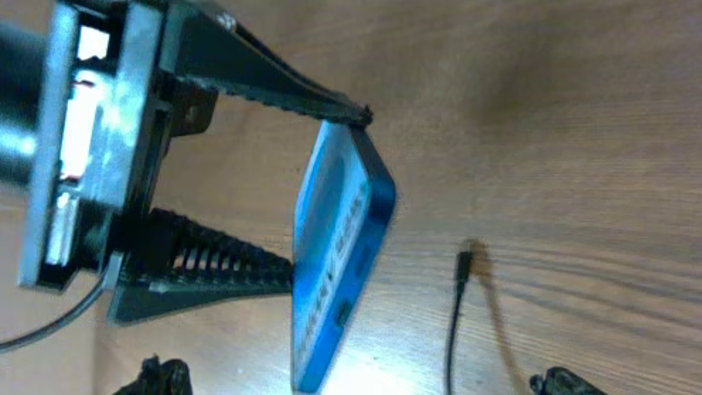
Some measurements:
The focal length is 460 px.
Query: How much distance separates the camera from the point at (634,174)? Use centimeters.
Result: 21.9 cm from the camera.
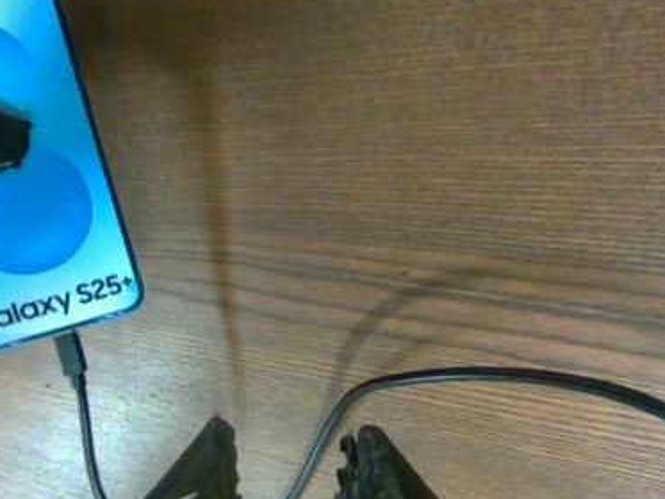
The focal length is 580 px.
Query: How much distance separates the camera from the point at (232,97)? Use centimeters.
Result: 25.1 cm from the camera.
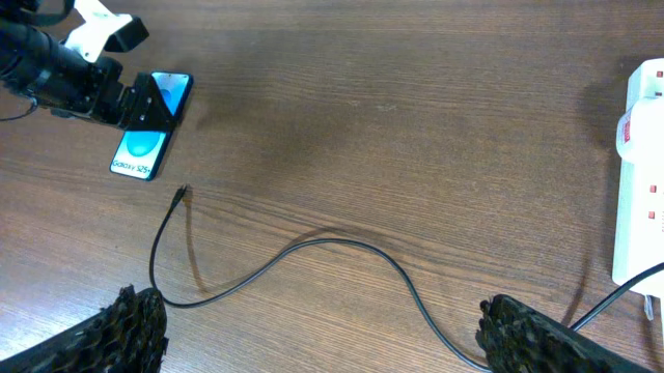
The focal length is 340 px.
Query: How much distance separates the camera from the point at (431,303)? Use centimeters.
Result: 31.2 cm from the camera.
